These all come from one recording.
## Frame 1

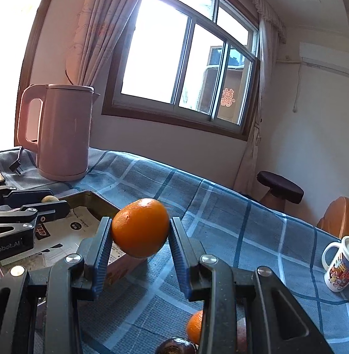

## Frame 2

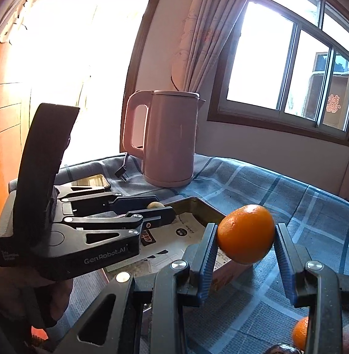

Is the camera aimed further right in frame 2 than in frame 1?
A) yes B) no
B)
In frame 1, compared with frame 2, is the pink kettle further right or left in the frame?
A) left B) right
A)
